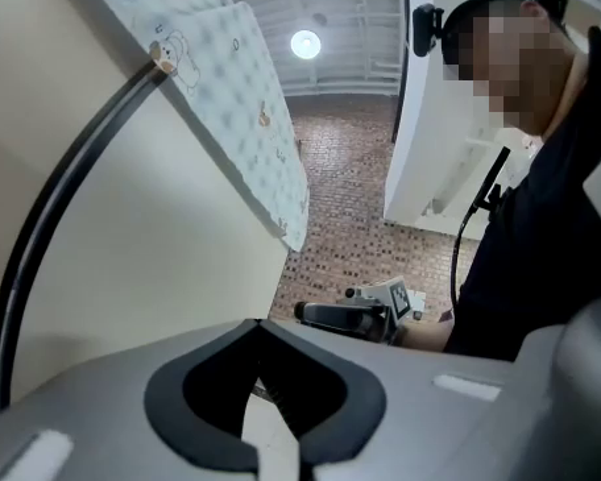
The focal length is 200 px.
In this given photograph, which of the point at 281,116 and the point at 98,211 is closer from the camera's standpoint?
the point at 98,211

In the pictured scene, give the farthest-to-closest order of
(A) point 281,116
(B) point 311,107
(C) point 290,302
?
(B) point 311,107, (C) point 290,302, (A) point 281,116

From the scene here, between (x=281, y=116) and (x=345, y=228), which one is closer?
(x=281, y=116)

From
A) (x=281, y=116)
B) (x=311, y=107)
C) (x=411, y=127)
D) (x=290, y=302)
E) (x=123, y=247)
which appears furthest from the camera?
(x=311, y=107)

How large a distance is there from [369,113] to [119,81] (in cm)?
424.0

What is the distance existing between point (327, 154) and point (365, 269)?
1927 mm

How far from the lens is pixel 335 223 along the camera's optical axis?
108.08 inches

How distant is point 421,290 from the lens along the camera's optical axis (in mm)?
2331

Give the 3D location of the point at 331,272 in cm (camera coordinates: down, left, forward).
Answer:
(39.7, -39.1, 252.7)

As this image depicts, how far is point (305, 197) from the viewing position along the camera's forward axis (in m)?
1.066

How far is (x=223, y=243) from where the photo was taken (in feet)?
1.499

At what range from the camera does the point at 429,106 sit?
1108mm

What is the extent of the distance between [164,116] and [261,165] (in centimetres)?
34.0

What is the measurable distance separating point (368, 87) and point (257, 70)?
451.3 cm

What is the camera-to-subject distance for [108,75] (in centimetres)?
12.6

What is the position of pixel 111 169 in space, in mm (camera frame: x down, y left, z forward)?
(-90, 240, 172)

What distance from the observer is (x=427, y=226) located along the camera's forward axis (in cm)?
258.2

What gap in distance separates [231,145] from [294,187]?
0.492 m

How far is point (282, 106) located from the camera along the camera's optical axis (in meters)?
0.631

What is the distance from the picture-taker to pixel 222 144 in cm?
36.0

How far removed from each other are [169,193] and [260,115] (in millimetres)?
371

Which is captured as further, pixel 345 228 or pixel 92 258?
pixel 345 228

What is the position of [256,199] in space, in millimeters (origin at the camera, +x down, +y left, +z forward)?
(-118, 126, 553)
